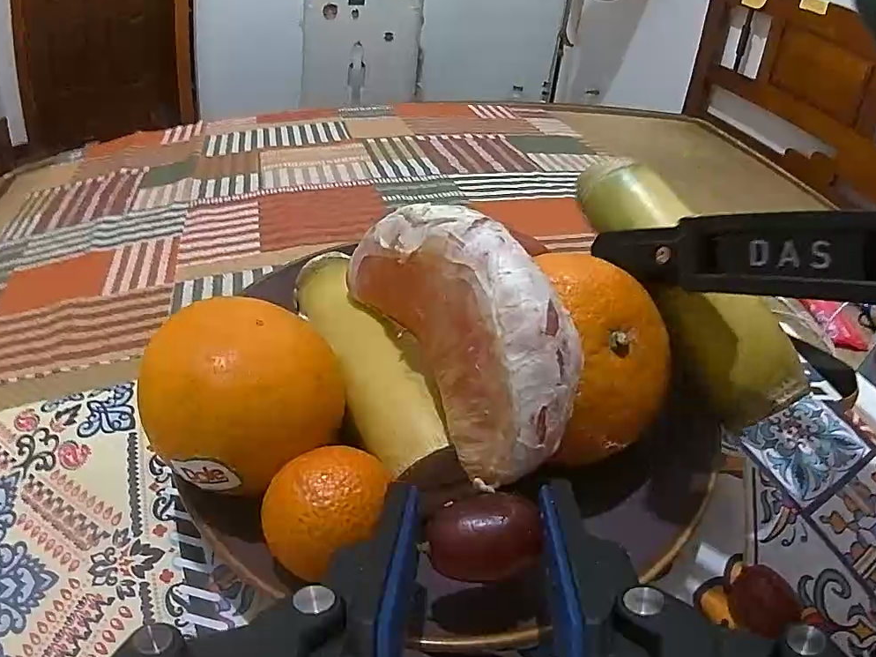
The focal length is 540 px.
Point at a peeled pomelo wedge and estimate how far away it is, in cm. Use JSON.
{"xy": [473, 339], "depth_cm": 12.6}
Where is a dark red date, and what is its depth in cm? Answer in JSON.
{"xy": [482, 534], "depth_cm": 11.1}
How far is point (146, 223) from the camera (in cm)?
65.2
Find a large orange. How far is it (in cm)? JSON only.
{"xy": [240, 391], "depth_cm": 12.7}
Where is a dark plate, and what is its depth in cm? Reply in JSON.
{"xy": [667, 524], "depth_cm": 14.9}
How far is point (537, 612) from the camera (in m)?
0.13
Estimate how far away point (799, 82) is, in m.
1.11
